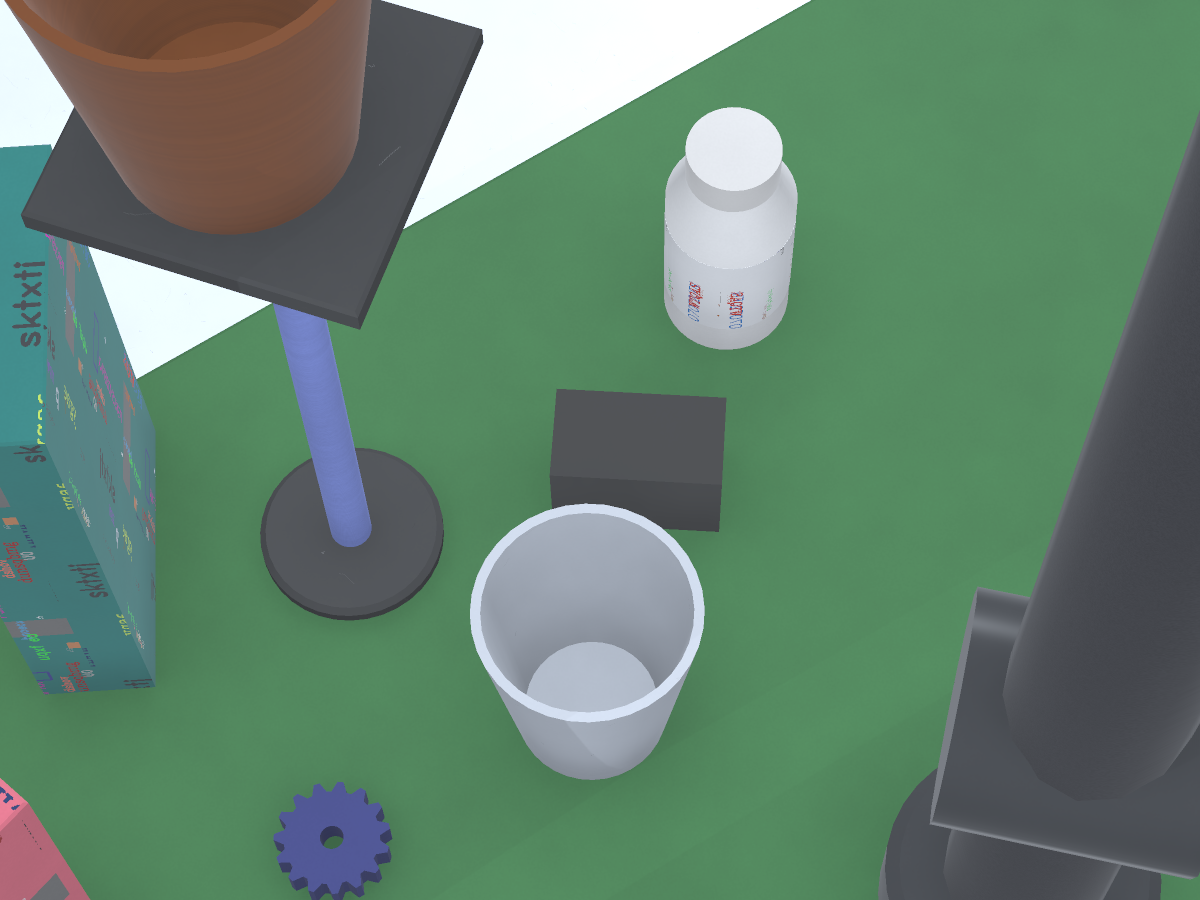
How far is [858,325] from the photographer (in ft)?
3.124

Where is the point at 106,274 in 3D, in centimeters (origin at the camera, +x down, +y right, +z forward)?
(-10.9, -30.6, 175.4)

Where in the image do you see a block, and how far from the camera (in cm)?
(640, 455), 89.2 cm

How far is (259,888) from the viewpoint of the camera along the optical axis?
0.873 meters

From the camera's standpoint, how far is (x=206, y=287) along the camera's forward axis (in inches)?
68.88

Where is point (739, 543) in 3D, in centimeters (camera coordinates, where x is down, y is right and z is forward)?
(3.0, 4.5, 91.9)

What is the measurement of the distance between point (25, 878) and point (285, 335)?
168 millimetres

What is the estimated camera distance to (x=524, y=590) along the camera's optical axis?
0.856 m

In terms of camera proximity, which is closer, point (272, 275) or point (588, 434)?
point (272, 275)

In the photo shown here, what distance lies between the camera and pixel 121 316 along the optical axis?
5.714ft

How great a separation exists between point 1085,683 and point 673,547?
0.222 m

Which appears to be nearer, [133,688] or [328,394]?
[328,394]

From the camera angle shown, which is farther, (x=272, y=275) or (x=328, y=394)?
(x=328, y=394)

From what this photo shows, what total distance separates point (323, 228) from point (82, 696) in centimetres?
28.0

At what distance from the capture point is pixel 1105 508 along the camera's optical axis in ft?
1.809

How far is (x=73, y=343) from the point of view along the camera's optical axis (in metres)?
0.788

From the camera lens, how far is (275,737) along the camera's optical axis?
0.893 meters

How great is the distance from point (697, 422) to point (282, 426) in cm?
14.3

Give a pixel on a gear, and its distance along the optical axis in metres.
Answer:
[326, 824], 0.870 metres
